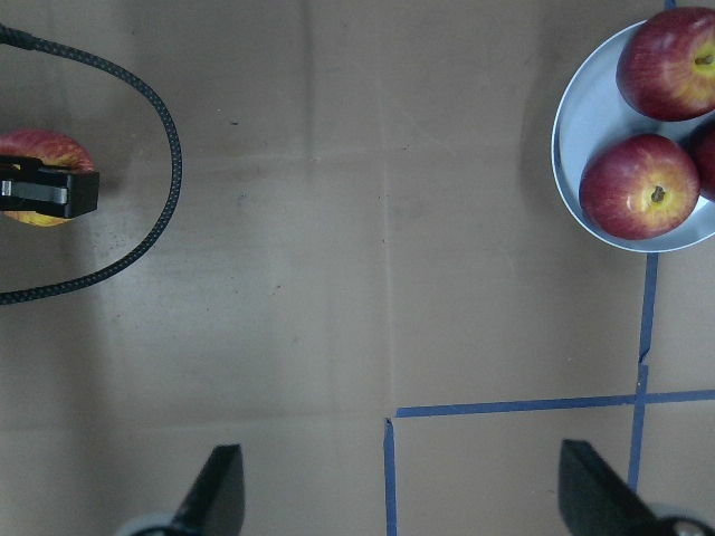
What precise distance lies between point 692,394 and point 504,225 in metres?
0.245

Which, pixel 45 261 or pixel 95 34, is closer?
pixel 95 34

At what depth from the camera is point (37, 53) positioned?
407 mm

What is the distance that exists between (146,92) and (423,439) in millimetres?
387

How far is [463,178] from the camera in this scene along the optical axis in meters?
0.433

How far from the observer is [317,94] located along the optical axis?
0.416m

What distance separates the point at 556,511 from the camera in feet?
1.672

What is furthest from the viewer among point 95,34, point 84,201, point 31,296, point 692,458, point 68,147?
point 692,458

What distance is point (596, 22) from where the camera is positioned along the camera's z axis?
405 millimetres

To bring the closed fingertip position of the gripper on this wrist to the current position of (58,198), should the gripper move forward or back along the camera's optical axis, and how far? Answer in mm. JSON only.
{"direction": "forward", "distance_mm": 158}

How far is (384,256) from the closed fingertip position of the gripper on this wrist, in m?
0.296

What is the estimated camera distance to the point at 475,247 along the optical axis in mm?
447

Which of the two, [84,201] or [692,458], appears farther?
[692,458]

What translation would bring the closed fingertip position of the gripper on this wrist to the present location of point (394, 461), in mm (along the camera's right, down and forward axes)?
(22, 125, 334)

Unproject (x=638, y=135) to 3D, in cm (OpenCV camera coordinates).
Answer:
(20.9, -10.0, 38.7)

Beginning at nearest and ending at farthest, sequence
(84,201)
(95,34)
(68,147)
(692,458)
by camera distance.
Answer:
(84,201) < (68,147) < (95,34) < (692,458)

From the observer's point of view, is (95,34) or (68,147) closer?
(68,147)

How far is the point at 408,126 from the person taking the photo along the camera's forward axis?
0.423 m

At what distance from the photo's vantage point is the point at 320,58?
41.0 cm

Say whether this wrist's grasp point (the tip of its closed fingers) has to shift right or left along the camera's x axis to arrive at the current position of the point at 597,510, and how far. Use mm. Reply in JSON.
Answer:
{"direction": "right", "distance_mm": 44}

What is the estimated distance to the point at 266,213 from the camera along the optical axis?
0.438 metres

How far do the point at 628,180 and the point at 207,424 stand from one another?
16.13 inches

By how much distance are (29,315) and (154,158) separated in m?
0.182

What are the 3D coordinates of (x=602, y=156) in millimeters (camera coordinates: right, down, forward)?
(188, -87, 399)

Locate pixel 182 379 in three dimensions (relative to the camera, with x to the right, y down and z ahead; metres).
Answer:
(-0.160, 0.099, 0.471)

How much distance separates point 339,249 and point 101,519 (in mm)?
356

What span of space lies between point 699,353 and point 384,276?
29.8 centimetres
